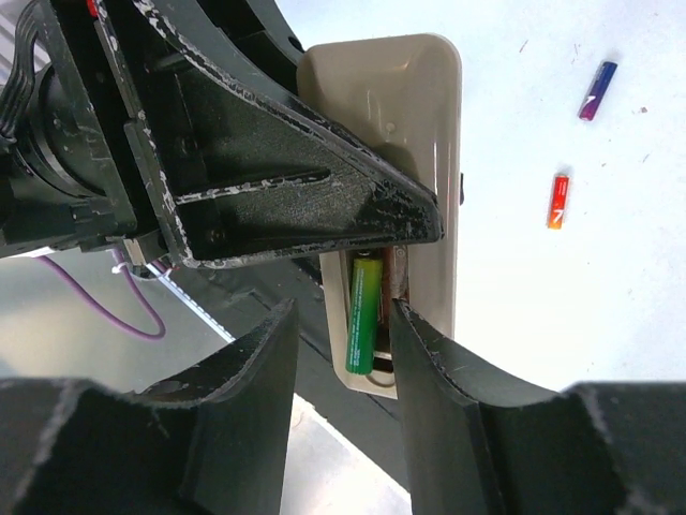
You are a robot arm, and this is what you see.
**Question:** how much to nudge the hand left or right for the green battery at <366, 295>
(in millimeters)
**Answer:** Right by 8mm

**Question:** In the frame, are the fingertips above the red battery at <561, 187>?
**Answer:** No

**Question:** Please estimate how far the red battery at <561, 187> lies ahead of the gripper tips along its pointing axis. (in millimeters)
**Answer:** 181mm

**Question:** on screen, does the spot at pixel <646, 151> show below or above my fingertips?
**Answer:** Above

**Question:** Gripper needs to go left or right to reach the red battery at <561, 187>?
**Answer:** Right

